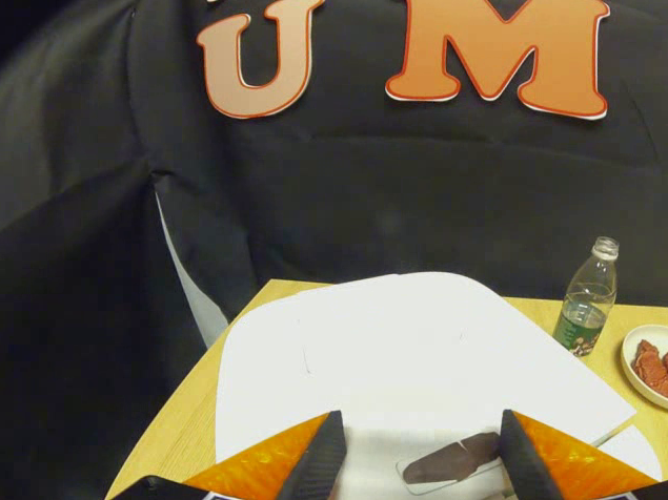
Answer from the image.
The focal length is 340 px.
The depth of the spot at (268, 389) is 7.4 inches.
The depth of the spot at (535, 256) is 21.4 inches.
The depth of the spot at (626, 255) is 18.2 inches.
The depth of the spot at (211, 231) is 35.1 inches.
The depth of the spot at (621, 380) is 11.9 inches.
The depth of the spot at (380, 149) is 22.3 inches.
